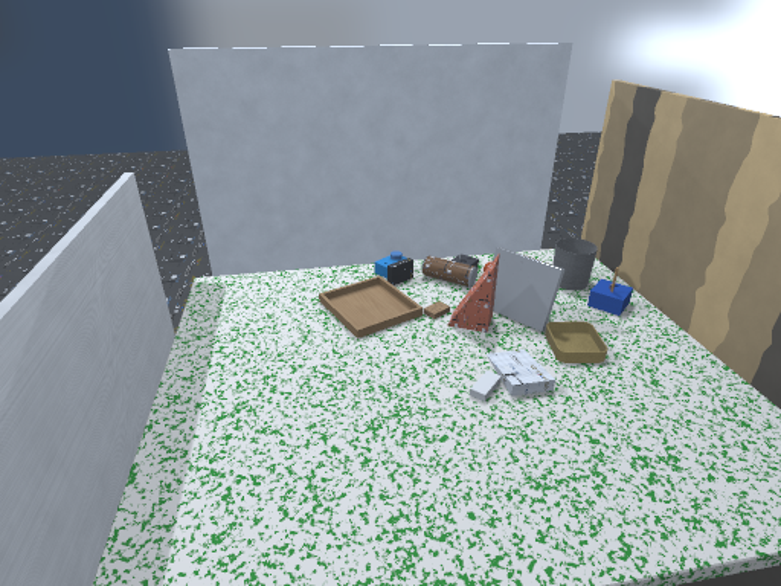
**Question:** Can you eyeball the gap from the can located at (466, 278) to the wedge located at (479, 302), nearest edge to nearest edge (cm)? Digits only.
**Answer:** 9.5

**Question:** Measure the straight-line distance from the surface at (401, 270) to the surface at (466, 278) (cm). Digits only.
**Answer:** 16.0

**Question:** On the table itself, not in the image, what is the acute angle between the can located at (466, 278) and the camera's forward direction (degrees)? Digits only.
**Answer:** 59

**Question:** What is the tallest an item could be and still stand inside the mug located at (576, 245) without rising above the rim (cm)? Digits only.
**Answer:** 9.5

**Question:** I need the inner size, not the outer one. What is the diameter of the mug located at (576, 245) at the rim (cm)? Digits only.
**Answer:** 9.5

